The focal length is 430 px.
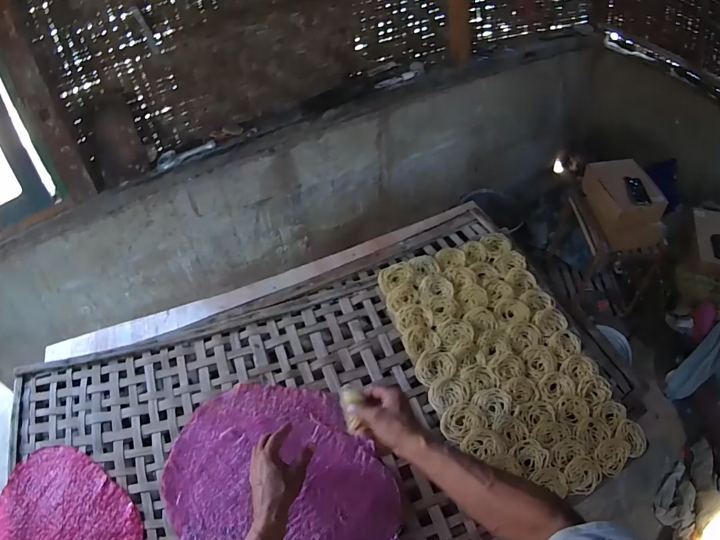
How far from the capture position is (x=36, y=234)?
3.255ft

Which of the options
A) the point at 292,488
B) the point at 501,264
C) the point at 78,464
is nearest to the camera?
the point at 292,488

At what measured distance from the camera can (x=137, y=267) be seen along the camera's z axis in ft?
4.15

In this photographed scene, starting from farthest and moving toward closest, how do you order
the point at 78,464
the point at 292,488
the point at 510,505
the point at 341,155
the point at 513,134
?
the point at 513,134
the point at 341,155
the point at 78,464
the point at 292,488
the point at 510,505

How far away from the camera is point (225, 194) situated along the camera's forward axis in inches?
50.13

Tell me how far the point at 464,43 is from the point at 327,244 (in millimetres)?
990

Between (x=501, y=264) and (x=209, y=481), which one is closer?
(x=209, y=481)

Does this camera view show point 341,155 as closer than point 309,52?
No

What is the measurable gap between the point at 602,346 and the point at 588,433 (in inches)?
7.30

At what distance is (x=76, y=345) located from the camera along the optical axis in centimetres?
84.8

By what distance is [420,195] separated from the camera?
1.77 meters

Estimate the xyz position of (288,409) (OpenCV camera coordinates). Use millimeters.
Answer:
(-115, 244, 702)

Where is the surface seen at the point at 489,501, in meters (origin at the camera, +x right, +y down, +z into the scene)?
(0.161, 0.273, 0.431)

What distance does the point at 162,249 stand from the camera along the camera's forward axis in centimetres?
129.8

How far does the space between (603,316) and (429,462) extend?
1332mm

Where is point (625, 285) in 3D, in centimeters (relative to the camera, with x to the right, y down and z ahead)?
(113.3, 10.2, 154.0)

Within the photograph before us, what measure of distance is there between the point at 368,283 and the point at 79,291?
3.226 ft

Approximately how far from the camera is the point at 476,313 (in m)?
0.80

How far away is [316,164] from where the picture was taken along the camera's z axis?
1.39 m

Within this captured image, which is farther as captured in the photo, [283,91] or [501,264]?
[283,91]

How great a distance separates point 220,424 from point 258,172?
0.86 meters

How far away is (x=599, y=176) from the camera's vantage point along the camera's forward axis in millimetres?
1206

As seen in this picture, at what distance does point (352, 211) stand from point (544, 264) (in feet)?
2.73
